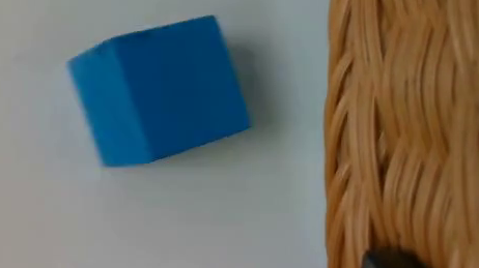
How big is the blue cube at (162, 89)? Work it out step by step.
Actual size ≈ 7.1 cm
Opposite edges: (86, 116), (232, 65)
Size in pixels = √((232 - 86)² + (116 - 65)²) = 155 px
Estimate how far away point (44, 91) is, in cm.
28.3
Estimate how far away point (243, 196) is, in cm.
32.7
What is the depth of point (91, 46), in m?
0.296
